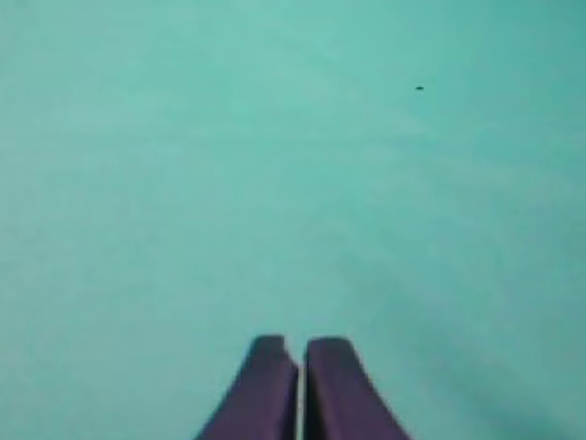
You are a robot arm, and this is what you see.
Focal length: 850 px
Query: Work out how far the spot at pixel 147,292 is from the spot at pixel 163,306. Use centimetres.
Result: 1 cm
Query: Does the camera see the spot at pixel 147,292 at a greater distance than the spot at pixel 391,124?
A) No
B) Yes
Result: A)
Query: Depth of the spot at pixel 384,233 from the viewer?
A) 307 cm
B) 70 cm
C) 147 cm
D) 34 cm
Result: D)
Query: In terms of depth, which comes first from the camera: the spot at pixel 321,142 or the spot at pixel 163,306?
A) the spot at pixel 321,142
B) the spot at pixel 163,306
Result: B)
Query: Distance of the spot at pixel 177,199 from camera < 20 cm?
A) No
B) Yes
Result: A)
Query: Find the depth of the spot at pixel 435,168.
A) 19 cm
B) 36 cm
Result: B)
